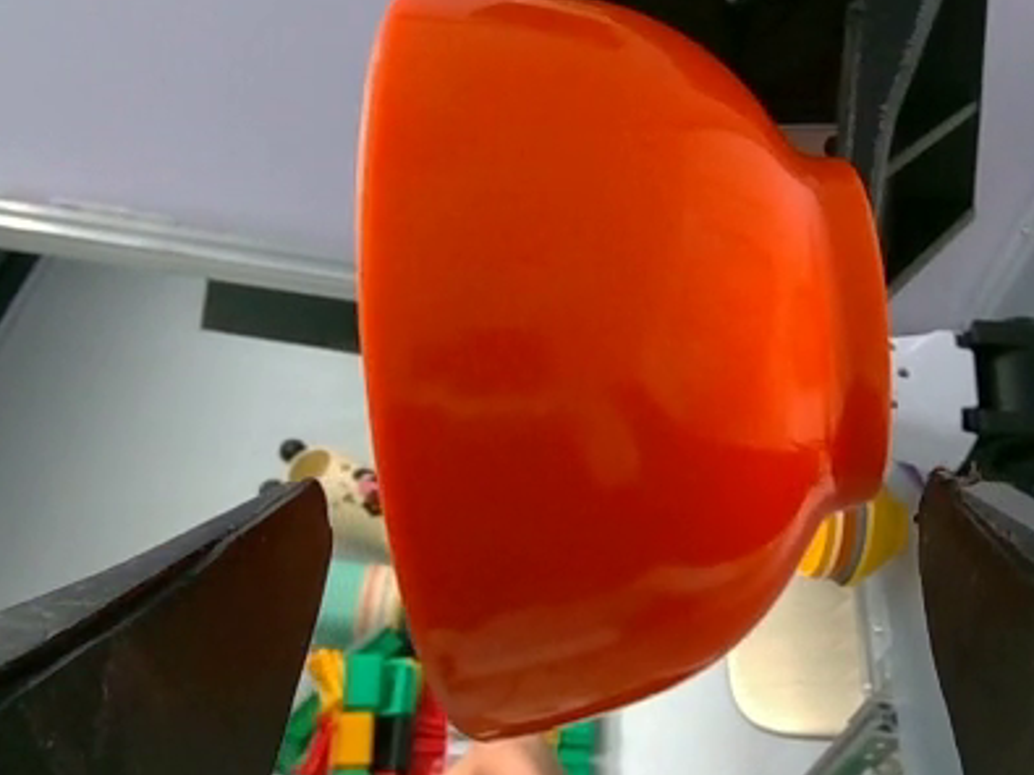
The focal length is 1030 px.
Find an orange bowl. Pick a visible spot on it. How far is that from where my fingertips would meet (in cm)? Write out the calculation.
Where the fingertips would meet: at (619, 499), depth ≈ 14.9 cm
Orange bowl: at (621, 297), depth ≈ 10.7 cm
Ahead = object depth - fingertip depth = 10.7 - 14.9 = -4.2 cm
Right of the fingertips ≈ 0.2 cm
Down from the fingertips ≈ -2.6 cm
Distance = sqrt(ahead^2 + right^2 + down^2) = sqrt((-4.2)^2 + 0.2^2 + (-2.6)^2) = 4.9 cm
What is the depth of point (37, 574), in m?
2.780
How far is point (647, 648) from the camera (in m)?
0.121
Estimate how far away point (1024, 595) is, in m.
0.105
